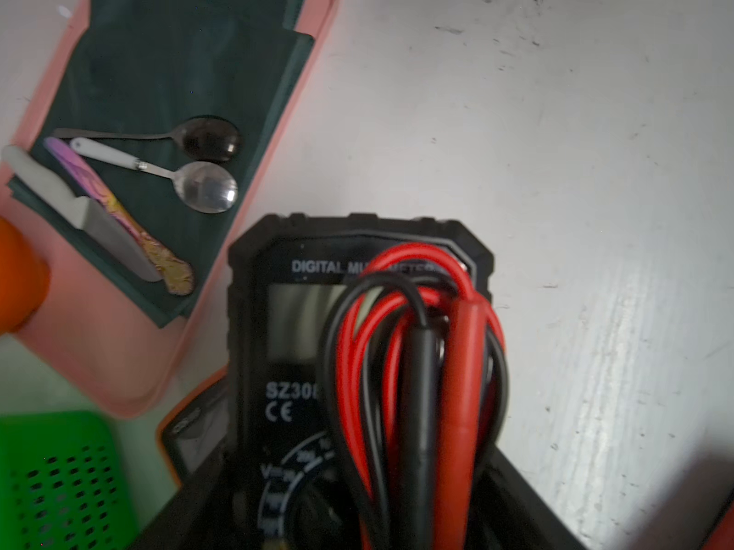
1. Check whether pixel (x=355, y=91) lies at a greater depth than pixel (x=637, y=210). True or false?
true
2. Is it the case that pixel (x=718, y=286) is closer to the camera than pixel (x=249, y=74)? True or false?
true
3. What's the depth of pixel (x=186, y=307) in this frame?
23.4 cm
